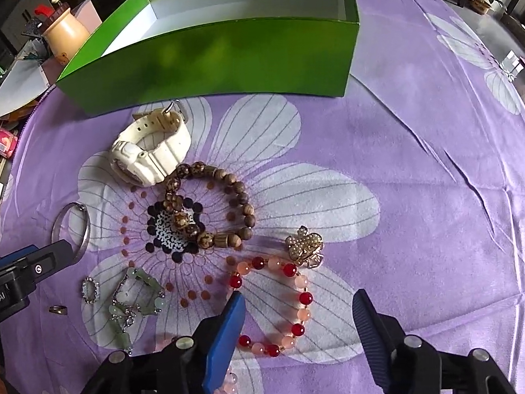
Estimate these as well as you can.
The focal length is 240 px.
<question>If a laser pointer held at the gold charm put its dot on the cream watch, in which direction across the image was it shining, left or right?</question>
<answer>left</answer>
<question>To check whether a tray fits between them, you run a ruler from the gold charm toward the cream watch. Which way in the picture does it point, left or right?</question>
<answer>left</answer>
